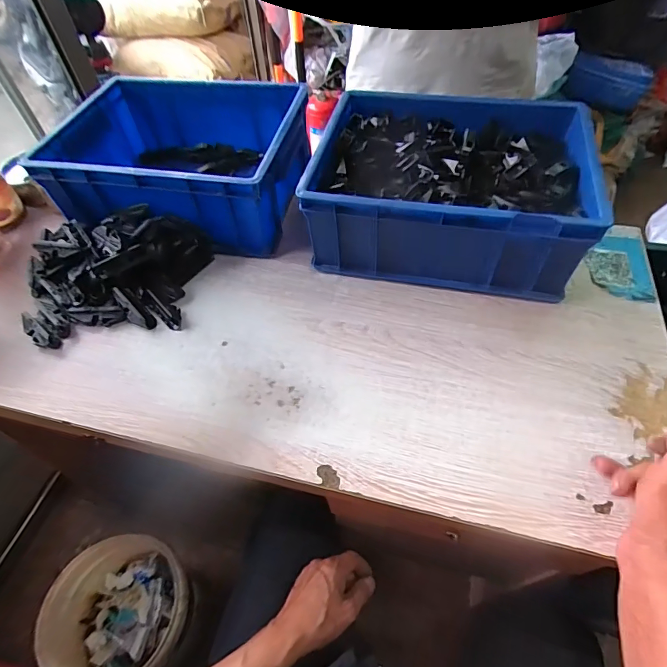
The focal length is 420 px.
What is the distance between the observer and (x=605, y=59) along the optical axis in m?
1.531

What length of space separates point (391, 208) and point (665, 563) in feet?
1.282

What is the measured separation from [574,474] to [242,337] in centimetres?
39.0

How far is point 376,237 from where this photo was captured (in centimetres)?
51.6

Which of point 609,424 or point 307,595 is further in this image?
point 307,595

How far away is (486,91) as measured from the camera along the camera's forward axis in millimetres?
684

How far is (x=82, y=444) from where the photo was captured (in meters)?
1.159

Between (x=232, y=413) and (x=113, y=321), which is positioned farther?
(x=113, y=321)

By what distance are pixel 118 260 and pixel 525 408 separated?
0.525 m

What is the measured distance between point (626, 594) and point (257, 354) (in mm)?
407

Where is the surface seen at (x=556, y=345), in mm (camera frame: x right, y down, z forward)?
(264, 14, 502)

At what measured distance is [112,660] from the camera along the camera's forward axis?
2.945ft

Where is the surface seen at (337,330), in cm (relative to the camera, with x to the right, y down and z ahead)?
(0.5, -0.4, 51.9)

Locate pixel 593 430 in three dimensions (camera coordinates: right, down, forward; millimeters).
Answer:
(264, 98, 428)

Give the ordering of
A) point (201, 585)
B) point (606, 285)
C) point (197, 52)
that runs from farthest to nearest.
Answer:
point (197, 52), point (201, 585), point (606, 285)

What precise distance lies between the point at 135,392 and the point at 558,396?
1.555 ft

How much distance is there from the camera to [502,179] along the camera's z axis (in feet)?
1.809

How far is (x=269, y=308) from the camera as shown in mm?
551

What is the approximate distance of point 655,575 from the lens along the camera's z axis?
11.81 inches

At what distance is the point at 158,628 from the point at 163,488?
0.370 metres

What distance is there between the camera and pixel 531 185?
21.12 inches

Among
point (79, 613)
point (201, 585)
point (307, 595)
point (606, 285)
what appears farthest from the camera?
point (201, 585)
